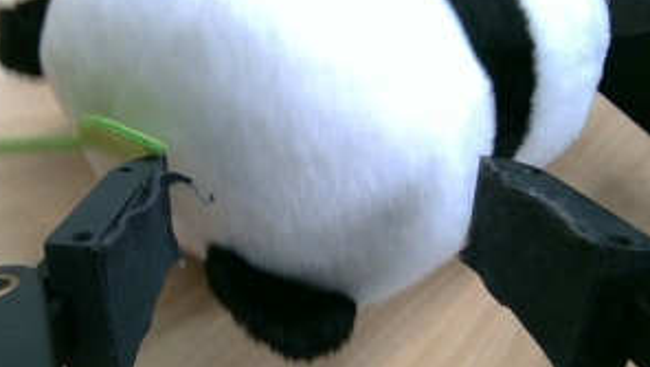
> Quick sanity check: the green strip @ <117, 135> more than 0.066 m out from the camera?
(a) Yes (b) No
(a)
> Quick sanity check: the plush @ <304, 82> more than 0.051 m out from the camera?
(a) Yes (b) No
(a)
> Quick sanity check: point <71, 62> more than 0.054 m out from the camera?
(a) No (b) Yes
(b)
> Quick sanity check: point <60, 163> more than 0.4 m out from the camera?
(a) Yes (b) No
(b)
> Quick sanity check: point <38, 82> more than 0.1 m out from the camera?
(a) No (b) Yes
(b)
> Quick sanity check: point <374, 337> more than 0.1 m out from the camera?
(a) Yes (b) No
(a)
